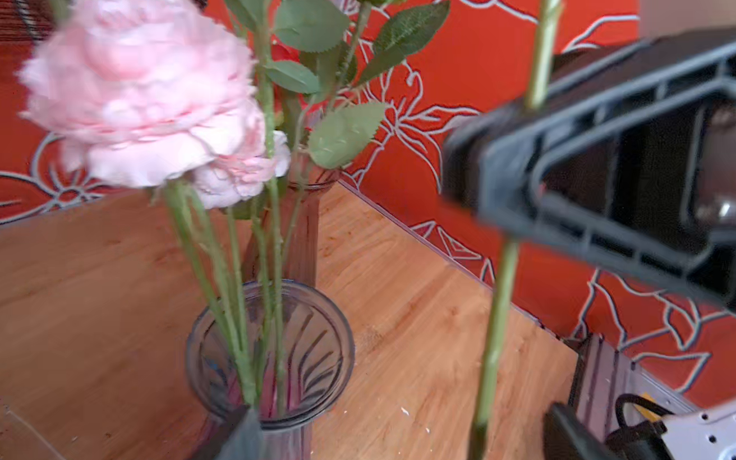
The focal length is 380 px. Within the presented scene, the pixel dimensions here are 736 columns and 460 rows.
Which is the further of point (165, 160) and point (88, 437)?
point (88, 437)

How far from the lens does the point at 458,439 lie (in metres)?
0.468

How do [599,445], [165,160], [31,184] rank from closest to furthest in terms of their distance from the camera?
[599,445]
[165,160]
[31,184]

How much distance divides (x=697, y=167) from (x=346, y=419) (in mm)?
438

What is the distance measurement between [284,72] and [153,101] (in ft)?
0.347

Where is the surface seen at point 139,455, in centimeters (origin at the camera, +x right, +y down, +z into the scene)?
(-21.1, 19.6, 38.0)

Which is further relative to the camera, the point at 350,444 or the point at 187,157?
the point at 350,444

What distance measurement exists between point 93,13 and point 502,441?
54.3 cm

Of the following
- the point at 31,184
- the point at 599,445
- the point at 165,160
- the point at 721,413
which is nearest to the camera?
the point at 599,445

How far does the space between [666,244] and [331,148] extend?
0.190 meters

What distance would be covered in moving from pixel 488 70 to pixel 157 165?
2.035ft

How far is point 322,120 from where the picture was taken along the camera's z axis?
0.240m

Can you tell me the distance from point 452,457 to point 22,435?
42.3cm

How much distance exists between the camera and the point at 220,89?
13.9cm

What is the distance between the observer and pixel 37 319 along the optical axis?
0.447m

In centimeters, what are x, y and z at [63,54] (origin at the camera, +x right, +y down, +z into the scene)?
(-9.5, -5.2, 12.3)

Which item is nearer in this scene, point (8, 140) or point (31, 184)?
point (8, 140)

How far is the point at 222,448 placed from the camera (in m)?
0.088

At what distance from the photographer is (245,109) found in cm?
15.6

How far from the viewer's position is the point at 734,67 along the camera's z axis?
86mm

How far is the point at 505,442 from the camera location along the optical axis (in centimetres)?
48.2

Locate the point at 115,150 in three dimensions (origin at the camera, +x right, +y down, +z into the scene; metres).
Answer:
(-0.084, -0.025, 0.132)

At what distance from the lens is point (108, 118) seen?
0.125 m
